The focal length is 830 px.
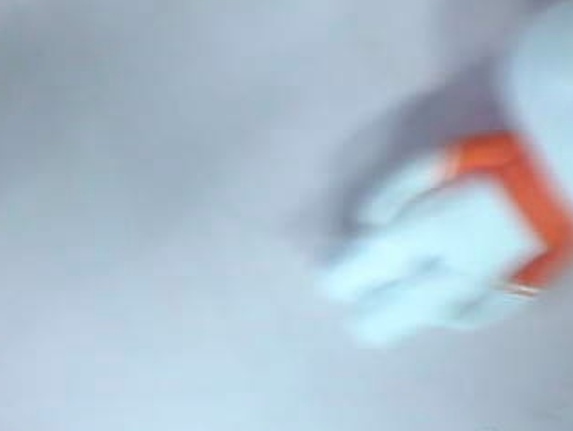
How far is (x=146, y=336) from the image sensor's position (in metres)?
0.196

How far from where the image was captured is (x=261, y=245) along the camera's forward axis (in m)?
0.186

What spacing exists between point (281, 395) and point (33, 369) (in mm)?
58

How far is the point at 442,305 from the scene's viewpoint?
0.164 metres

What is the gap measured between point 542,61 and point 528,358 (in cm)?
7.2

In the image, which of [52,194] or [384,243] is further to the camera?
[52,194]

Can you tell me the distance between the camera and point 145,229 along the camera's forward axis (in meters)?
0.189

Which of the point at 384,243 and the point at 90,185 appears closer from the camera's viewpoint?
the point at 384,243

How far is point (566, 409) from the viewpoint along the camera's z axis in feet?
0.615

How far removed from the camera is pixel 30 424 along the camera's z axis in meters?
0.206

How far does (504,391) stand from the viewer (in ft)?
0.617

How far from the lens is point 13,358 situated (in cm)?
20.2

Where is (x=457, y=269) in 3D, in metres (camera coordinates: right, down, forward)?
(0.033, 0.010, 0.159)

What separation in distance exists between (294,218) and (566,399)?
0.073 meters

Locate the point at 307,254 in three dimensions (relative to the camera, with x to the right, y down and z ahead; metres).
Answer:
(0.005, 0.009, 0.185)

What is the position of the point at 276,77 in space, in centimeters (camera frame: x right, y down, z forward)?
(-0.2, -2.9, 17.5)

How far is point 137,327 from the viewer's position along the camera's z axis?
0.642ft

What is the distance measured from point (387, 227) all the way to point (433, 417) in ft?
0.183

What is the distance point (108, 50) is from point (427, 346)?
96 millimetres
